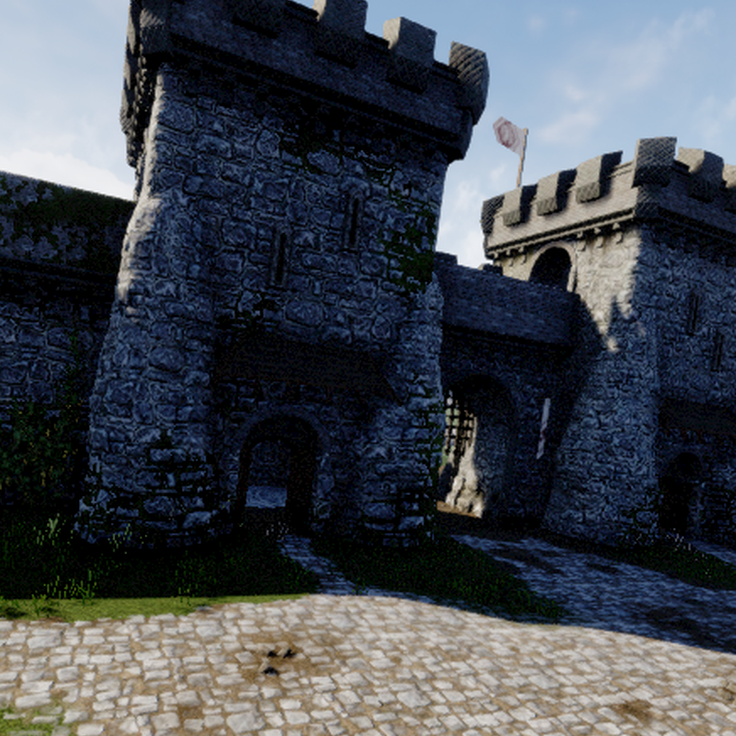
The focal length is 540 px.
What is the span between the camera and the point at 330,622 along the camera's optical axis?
1085 cm

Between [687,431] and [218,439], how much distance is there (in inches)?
867

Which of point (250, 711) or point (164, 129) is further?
point (164, 129)

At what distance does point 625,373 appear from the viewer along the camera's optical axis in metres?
24.1

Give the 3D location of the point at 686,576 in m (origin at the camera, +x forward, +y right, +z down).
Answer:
(19.69, 11.34, 7.53)

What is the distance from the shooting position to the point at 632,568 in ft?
65.1

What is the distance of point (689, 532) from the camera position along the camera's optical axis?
27.0 m

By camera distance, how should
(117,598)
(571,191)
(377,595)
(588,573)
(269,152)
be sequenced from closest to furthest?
(117,598) → (377,595) → (269,152) → (588,573) → (571,191)

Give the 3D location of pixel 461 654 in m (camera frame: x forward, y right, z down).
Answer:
(10.25, 1.80, 5.57)

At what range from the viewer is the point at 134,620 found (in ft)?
31.6

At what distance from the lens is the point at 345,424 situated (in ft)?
60.4

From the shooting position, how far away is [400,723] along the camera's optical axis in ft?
25.3

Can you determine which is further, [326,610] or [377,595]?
[377,595]

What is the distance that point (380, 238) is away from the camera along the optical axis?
18848 millimetres

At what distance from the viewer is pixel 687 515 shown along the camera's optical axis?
2714 centimetres

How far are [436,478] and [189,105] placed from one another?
47.4ft

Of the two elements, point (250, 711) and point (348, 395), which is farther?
point (348, 395)

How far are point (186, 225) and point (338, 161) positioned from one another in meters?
5.54

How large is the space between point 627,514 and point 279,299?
17144 millimetres

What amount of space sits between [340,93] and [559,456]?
17921mm

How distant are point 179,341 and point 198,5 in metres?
9.38

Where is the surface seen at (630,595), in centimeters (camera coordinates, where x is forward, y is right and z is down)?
(1646, 788, 691)

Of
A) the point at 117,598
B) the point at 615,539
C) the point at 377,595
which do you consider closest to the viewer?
the point at 117,598
